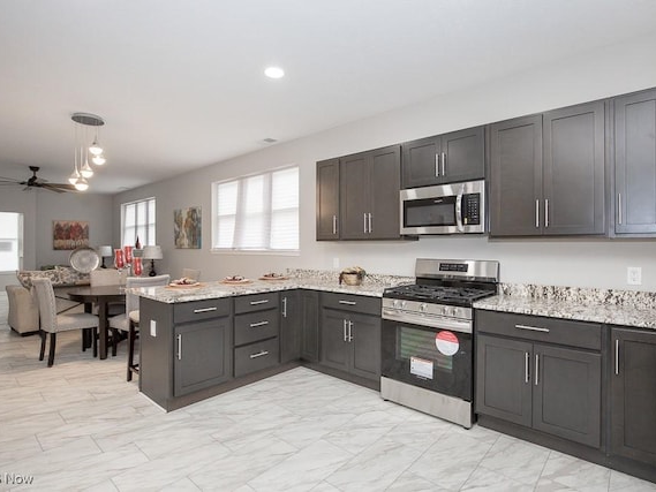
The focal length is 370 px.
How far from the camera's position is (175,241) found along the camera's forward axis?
290 inches

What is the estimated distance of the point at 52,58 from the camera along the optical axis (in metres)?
2.82

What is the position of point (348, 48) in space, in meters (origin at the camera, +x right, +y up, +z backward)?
(0.15, 1.41, -2.67)

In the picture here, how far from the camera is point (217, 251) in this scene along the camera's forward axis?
6360mm

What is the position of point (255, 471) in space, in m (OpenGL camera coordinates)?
(-0.42, -1.32, -2.19)

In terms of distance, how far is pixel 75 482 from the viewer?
6.91ft

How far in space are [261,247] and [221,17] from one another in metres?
3.61

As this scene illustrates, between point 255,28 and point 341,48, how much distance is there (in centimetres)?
62

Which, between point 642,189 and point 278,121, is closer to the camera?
point 642,189

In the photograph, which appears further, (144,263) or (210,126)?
(144,263)

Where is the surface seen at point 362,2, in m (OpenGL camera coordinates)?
(0.20, 1.41, -2.17)

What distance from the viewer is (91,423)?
2801 mm

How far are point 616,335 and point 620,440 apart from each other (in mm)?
587

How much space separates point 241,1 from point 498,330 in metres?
2.60

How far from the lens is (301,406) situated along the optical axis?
308cm

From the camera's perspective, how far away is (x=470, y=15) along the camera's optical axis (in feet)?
7.42

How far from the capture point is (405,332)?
2994mm

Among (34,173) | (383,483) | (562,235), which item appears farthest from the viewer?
(34,173)

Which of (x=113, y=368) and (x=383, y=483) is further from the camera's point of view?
(x=113, y=368)

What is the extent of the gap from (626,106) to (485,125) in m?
0.89

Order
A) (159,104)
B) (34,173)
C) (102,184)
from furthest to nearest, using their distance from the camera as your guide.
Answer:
1. (102,184)
2. (34,173)
3. (159,104)

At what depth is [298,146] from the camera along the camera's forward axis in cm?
492

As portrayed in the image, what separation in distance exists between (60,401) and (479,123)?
428cm
